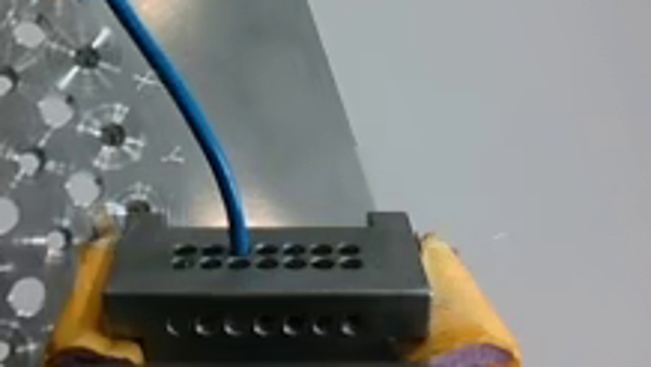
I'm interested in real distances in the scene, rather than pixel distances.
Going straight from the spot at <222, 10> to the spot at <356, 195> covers 60mm.
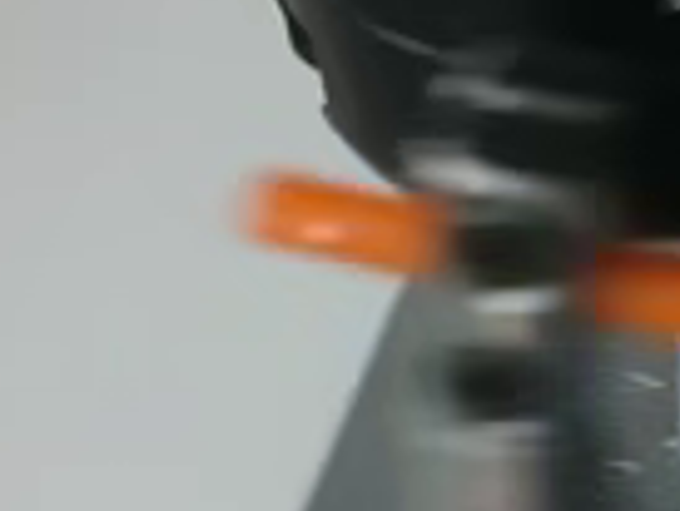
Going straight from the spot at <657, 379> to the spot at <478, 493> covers 210mm.
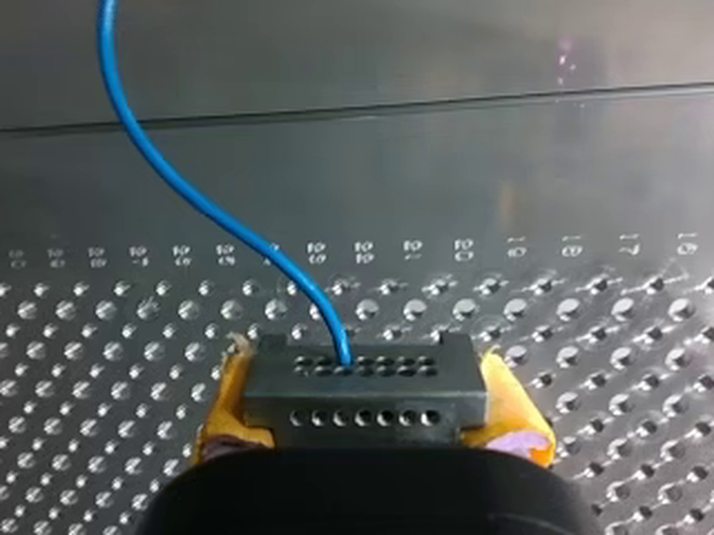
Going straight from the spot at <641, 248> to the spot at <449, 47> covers 102mm.
